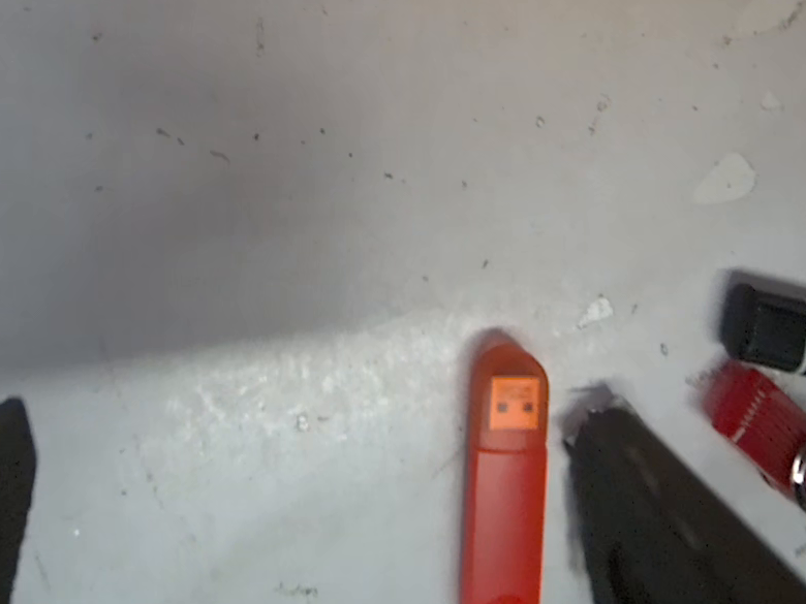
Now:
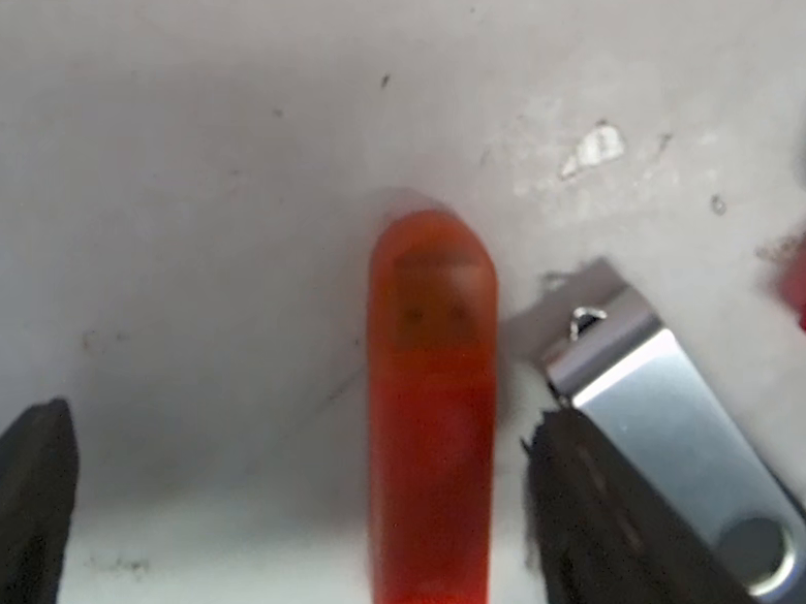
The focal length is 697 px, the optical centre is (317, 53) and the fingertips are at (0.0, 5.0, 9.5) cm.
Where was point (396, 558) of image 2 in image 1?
[493, 571]
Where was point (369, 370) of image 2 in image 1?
[468, 447]
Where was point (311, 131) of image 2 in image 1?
[443, 290]
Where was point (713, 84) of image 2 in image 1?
[658, 276]
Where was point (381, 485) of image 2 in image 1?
[473, 524]
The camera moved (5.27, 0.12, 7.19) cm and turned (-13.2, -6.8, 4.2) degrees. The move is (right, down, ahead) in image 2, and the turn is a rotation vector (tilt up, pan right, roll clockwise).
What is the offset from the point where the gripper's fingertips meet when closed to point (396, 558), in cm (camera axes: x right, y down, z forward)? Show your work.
In image 1: (493, 571)
Lens distortion: small
Without the rotation = (493, 571) rotated by (13.2, 6.8, -4.2) degrees = (585, 354)
Shift in y = 354 - 558 = -204 px
Pixels from centre = 354 - 53 = 301 px
Depth = (focal length * move down - pixels from centre * move ahead) / shift = (697 * 0.12 - 301 * 7.19) / (-204) = (83.64 - 2164.19) / (-204) = -2080.55 / (-204) = 10.2 cm
Right of the camera ≈ 1.2 cm
Down from the camera ≈ 6.9 cm
From the fingertips = (right, down, depth) - fingertips = (1.2, 6.9, 10.2) - (0.0, 5.0, 9.5) = (1.2, 1.9, 0.7) cm
Would the fingertips close on that exact spot? no
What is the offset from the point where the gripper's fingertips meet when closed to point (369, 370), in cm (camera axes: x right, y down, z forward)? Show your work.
In image 1: (468, 447)
Lens distortion: small
Without the rotation = (468, 447) rotated by (13.2, 6.8, -4.2) degrees = (560, 252)
Shift in x = 560 - 369 = 191 px
Pixels from centre = 560 - 317 = 243 px
Depth = (focal length * move right - pixels from centre * move ahead) / shift = (697 * 5.27 - 243 * 7.19) / 191 = (3673.19 - 1747.17) / 191 = 1926.02 / 191 = 10.1 cm
Right of the camera ≈ 0.8 cm
Down from the camera ≈ 4.3 cm
From the fingertips = (right, down, depth) - fingertips = (0.8, 4.3, 10.1) - (0.0, 5.0, 9.5) = (0.8, -0.7, 0.6) cm
Would the fingertips close on that exact spot? maybe
